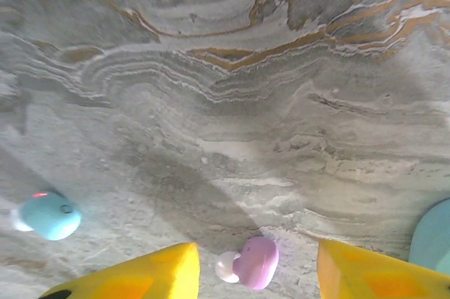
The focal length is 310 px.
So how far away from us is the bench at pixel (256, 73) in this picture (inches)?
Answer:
4.0in
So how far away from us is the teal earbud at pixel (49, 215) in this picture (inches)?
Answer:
4.6in
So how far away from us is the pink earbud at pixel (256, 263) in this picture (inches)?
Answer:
4.5in
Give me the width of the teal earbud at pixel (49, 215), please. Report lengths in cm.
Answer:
1.7cm
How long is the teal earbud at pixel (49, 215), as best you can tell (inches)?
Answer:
0.9in
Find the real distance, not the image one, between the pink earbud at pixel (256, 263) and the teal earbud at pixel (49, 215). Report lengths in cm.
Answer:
8.2cm
